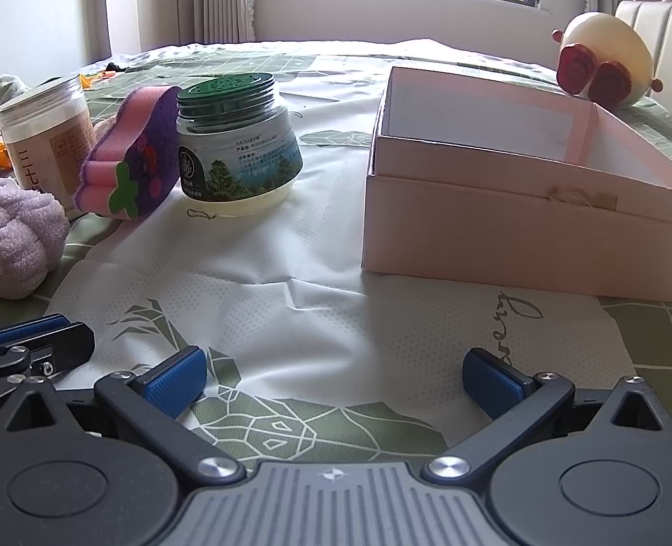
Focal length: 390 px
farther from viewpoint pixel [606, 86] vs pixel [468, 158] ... pixel [606, 86]
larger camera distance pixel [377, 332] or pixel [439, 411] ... pixel [377, 332]
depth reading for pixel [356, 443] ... 4.8 inches
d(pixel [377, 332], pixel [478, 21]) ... 83.1 inches
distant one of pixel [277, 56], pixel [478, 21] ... pixel [478, 21]
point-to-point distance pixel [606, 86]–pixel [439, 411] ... 29.9 inches
